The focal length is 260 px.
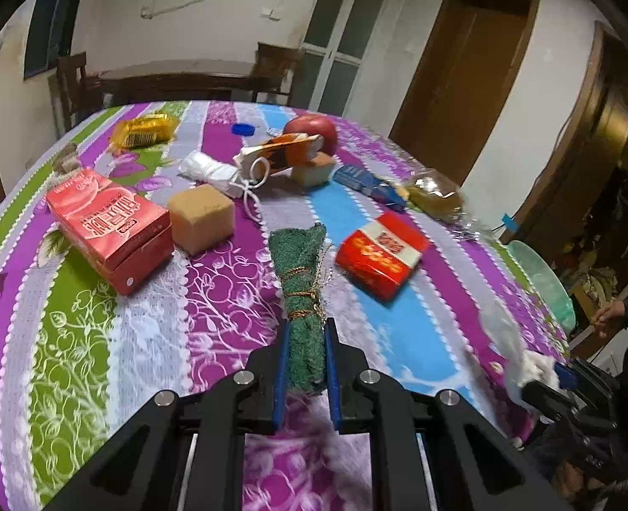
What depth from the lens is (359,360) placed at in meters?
0.087

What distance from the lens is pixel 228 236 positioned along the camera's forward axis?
0.650 ft

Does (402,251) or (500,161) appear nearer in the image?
(402,251)

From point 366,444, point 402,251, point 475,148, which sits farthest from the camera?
point 475,148

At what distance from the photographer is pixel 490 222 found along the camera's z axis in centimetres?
131.4

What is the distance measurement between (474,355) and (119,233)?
27.5 centimetres

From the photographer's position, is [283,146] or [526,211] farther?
[526,211]

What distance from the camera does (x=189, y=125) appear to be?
368mm

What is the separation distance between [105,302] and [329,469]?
0.166 metres

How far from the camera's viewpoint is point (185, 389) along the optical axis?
0.110 meters

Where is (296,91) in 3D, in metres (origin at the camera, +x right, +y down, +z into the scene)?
(-0.161, -1.566, 2.123)

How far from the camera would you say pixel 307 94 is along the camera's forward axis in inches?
85.70

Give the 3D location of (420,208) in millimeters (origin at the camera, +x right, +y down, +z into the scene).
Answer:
(151, -68, 341)

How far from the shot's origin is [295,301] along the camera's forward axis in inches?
4.62

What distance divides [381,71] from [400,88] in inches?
15.31

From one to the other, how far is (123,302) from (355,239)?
0.178 metres

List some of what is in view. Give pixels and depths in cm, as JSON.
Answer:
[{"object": "tablecloth", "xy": [94, 324], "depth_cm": 11.3}, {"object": "green cloth roll", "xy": [301, 274], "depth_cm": 12.7}]

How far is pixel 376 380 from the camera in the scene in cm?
7.3
